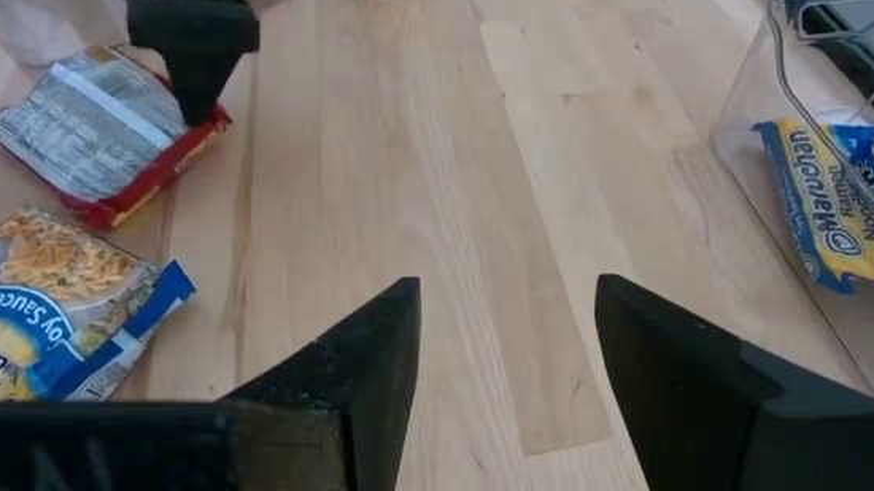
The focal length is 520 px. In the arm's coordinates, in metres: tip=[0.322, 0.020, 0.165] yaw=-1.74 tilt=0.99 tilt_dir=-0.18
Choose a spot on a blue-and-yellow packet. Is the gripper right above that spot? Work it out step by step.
Blue-and-yellow packet: pixel (847, 251)
Spot straight below the gripper: (476, 457)
Gap right in the picture ≈ 0.214 m
Gap up in the picture ≈ 0.101 m
Picture right, in the arm's axes = (cos(yaw), sin(yaw)) = (cos(-1.74), sin(-1.74)) = (-0.168, -0.986)
Picture up, in the arm's axes = (-sin(yaw), cos(yaw)) = (0.986, -0.168)
Move = gap right × picture right + gap up × picture up = 0.214 × (-0.168, -0.986) + 0.101 × (0.986, -0.168) = (0.064, -0.228) m
Target = tip + move = (0.322, 0.020) + (0.064, -0.228) = (0.386, -0.208) m
Distance to move = √(0.064² + (-0.228)²) = 0.237 m
Lined up (within 0.02 m)? 0.237 ≥ 0.02, so no
